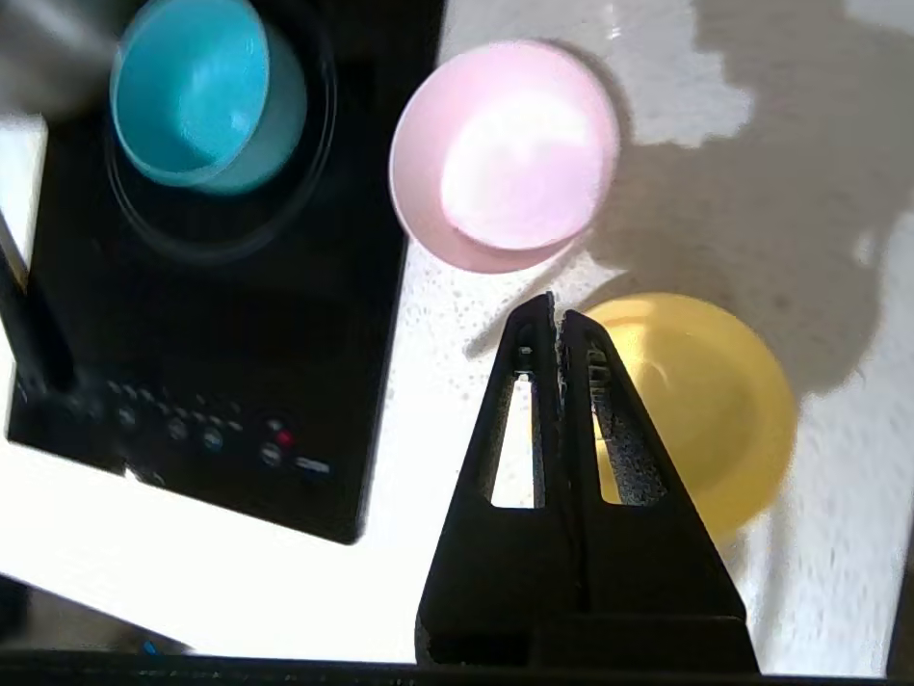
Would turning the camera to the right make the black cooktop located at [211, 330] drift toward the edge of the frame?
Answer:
yes
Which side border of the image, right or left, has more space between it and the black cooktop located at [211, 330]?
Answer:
right
